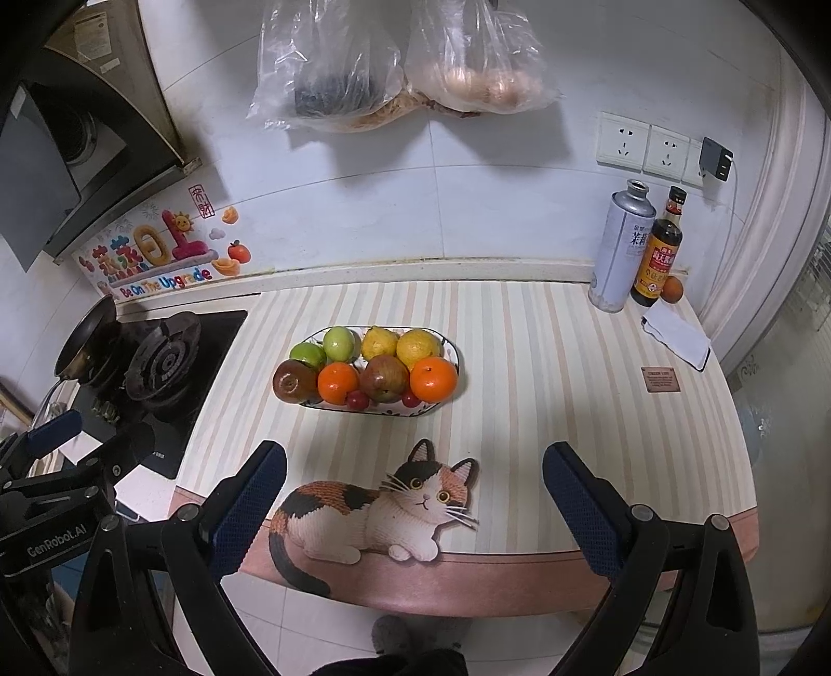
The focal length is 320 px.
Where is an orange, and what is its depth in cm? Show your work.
Pixel: (434, 378)
Opposite edges: (410, 379), (457, 379)
Size in the image = 457 - 410 = 47 px
True size: about 6.1 cm
Depth = focal length * true size / size in the image = 320 * 6.1 / 47 = 41.5 cm
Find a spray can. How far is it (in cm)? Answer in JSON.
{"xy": [630, 219], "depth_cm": 37.3}
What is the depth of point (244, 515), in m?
0.078
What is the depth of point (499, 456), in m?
0.399
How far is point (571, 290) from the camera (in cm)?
56.3
